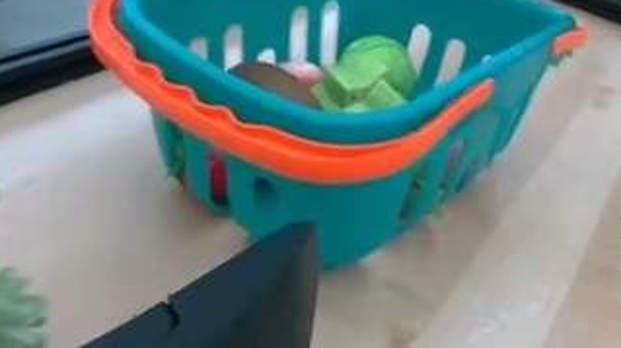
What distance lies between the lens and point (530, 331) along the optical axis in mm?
270

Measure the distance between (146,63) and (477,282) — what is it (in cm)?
17.3

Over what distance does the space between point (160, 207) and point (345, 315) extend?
104 mm

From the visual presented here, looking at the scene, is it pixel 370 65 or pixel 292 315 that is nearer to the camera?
pixel 292 315

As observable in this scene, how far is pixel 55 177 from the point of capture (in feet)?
1.058

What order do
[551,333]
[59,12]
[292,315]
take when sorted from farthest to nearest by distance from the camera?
[59,12]
[551,333]
[292,315]

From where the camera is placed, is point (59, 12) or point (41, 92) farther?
point (59, 12)

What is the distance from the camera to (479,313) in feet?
0.905

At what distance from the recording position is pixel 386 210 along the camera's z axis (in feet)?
0.851

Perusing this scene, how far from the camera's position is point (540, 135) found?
1.346 ft

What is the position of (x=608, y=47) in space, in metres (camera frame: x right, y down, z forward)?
(0.285, -0.121, 0.563)

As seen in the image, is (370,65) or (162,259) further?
(370,65)

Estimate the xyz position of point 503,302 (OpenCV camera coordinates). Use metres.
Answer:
(0.089, 0.059, 0.283)

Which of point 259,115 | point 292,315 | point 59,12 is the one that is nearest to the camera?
point 292,315

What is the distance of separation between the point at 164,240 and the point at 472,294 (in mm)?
140

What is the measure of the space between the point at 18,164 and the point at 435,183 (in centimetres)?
19.9

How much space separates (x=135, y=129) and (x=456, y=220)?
0.595 feet

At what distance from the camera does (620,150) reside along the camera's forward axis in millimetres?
405

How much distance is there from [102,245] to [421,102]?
154mm

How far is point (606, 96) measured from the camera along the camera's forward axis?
0.476m

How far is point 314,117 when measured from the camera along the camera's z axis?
21.6 centimetres

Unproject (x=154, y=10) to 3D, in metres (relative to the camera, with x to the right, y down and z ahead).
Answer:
(-0.068, -0.073, 0.294)

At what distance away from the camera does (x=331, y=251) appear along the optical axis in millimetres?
269
